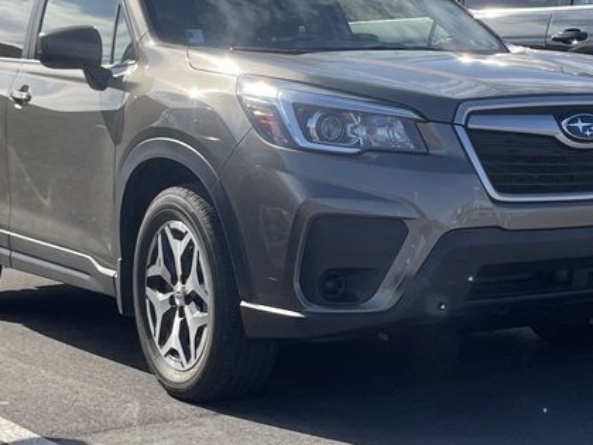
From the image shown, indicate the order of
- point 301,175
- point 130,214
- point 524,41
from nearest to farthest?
point 301,175, point 130,214, point 524,41

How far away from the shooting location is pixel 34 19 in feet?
21.9

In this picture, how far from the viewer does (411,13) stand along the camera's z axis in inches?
246

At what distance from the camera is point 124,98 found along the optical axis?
18.2 feet

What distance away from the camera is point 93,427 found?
196 inches

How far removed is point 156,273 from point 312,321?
2.95 ft

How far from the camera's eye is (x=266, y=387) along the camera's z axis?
5.31 m

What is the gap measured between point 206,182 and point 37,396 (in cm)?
116

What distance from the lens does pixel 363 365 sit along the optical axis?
5917 mm

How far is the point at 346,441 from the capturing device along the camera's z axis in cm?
474

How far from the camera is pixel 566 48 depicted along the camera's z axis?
8056mm

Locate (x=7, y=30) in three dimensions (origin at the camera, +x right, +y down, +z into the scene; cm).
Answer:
(-142, -94, 695)

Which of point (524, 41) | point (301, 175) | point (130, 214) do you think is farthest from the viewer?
point (524, 41)

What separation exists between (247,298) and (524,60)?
5.10ft

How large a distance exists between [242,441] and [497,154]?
1.29 m

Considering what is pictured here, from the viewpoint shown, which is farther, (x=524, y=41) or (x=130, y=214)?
(x=524, y=41)

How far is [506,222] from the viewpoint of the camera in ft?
15.3

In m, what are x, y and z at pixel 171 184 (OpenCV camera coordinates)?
(-0.48, -0.15, 5.38)

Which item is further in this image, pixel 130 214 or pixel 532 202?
pixel 130 214

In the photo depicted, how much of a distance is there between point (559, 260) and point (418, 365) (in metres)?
1.27

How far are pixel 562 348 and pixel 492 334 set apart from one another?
0.46m

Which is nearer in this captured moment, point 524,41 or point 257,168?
point 257,168

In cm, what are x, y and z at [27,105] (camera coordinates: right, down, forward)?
(-120, -52, 632)
